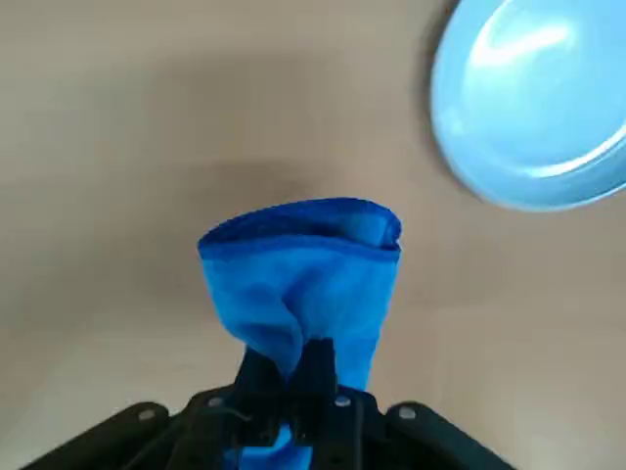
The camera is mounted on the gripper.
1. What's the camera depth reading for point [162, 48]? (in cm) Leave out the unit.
28.4
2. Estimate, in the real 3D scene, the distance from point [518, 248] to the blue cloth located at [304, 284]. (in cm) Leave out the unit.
28.2
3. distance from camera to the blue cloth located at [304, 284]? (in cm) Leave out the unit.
14.0
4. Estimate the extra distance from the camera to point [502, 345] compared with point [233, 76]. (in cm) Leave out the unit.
10.4
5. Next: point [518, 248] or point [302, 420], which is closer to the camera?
point [302, 420]
